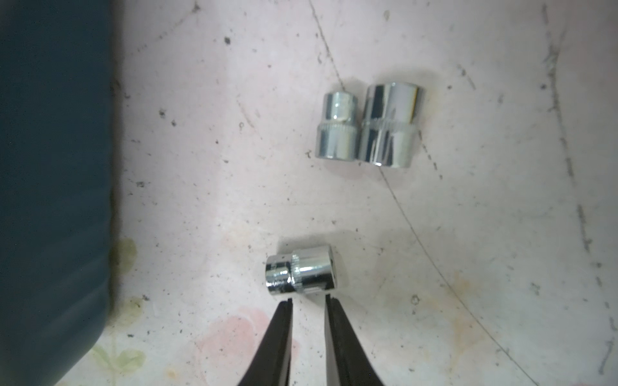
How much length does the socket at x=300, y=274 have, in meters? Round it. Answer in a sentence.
The overall length of the socket at x=300, y=274 works out to 0.03 m.
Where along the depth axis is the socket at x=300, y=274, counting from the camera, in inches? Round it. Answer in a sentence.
Measured from the camera, the socket at x=300, y=274 is 4 in away.
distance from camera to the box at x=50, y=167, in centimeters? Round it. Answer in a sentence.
From where the picture was taken, the box at x=50, y=167 is about 7 cm away.
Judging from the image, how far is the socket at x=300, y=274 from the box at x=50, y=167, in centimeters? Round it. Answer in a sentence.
The actual distance between the socket at x=300, y=274 and the box at x=50, y=167 is close to 10 cm.
